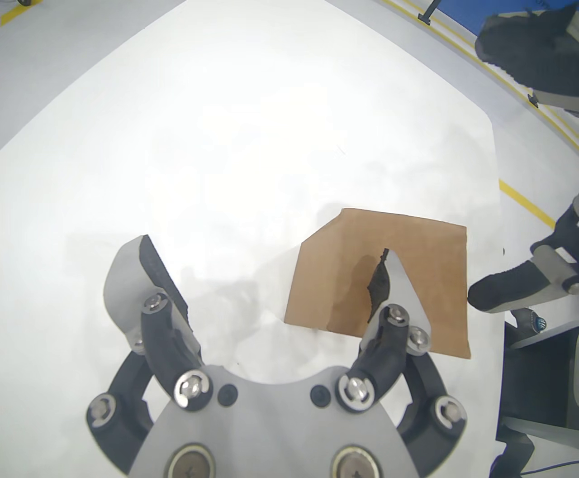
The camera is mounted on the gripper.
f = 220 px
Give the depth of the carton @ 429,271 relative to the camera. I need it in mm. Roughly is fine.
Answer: 130
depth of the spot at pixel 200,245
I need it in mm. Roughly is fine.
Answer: 194
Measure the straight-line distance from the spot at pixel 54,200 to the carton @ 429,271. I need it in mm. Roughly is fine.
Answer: 288
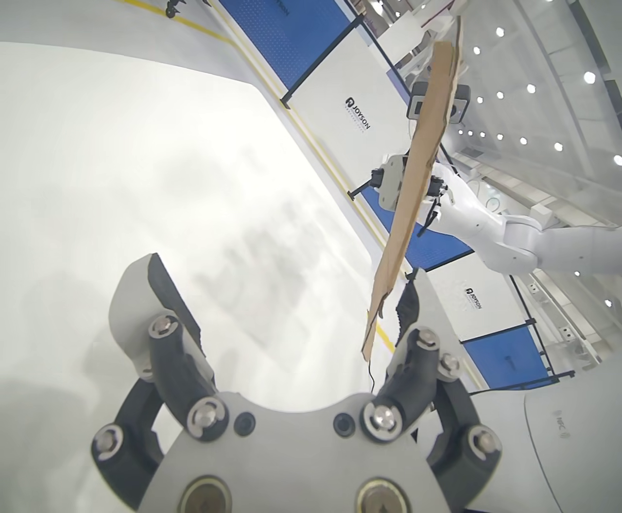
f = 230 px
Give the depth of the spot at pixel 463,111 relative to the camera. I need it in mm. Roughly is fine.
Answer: 263
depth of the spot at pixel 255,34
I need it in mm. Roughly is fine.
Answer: 2498
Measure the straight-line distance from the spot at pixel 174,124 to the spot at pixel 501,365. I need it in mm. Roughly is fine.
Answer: 4596
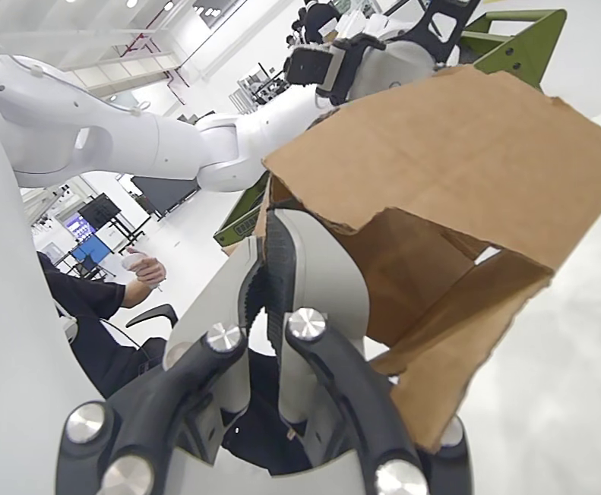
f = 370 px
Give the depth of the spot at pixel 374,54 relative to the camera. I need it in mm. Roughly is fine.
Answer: 238
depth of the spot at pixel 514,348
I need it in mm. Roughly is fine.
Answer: 394
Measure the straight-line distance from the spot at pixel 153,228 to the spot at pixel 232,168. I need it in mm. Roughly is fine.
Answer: 5143
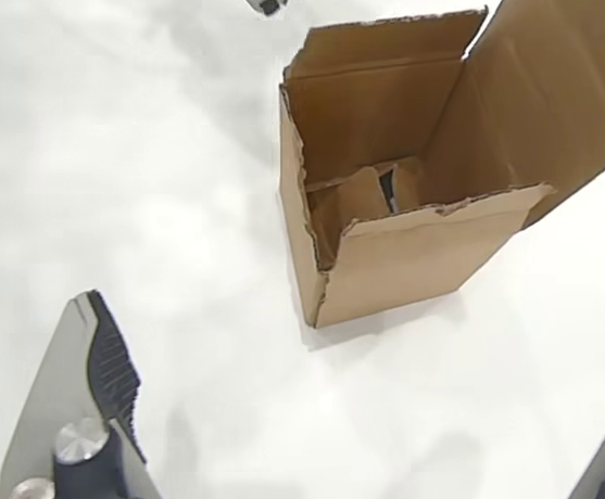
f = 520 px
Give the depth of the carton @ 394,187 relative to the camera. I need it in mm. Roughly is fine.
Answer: 273
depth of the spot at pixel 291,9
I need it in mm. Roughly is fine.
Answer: 325
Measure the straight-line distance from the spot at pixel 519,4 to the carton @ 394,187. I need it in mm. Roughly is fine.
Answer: 117
